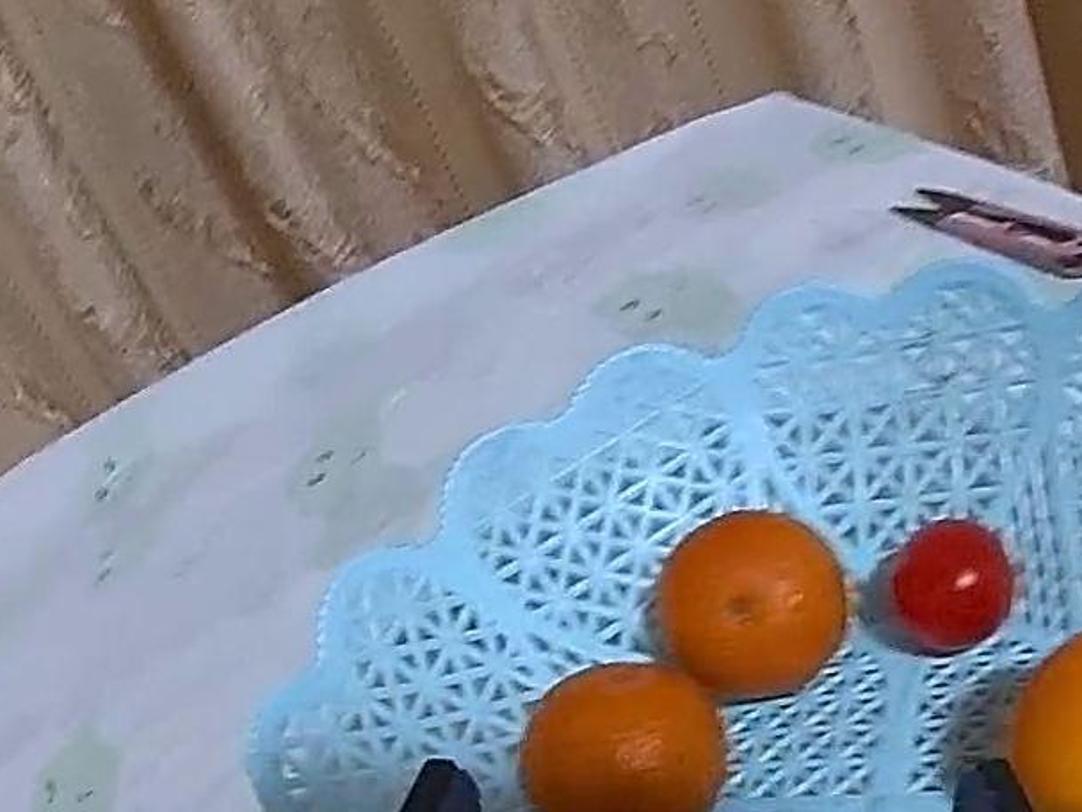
Should the camera swing left or right to carry the small red fruit located at x=952, y=584 away from the centre of the view?
(1) left
(2) right
Answer: 1
If you cut the picture in two and binned the half with the small red fruit located at x=952, y=584, which half, right or left, did you bin?
(1) right
(2) left
Answer: 1
